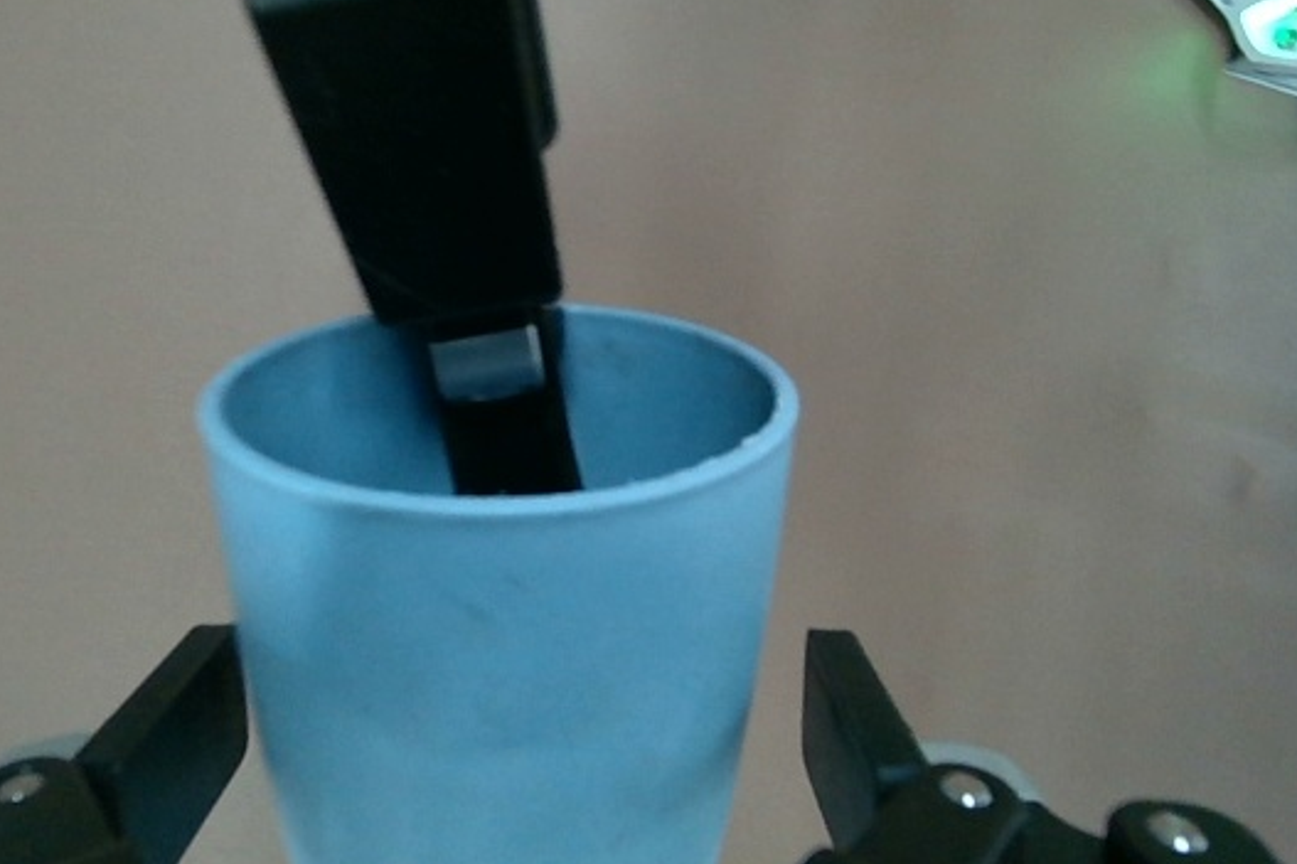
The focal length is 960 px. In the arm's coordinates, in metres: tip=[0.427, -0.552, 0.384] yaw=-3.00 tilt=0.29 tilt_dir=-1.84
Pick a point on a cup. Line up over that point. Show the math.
Cup: pixel (505, 660)
Spot straight below the gripper: (523, 686)
Gap right in the picture ≈ -0.004 m
Gap up in the picture ≈ 0.012 m
Picture right, in the arm's axes = (cos(yaw), sin(yaw)) = (cos(-3.00), sin(-3.00)) = (-0.990, -0.141)
Picture up, in the arm's axes = (-sin(yaw), cos(yaw)) = (0.141, -0.990)
Move = gap right × picture right + gap up × picture up = -0.004 × (-0.990, -0.141) + 0.012 × (0.141, -0.990) = (0.006, -0.011) m
Goal = tip + move = (0.427, -0.552) + (0.006, -0.011) = (0.433, -0.563) m
Length of the move = √(0.006² + (-0.011)²) = 0.013 m
Lined up to begin with (within 0.02 m)? 0.013 < 0.02, so yes
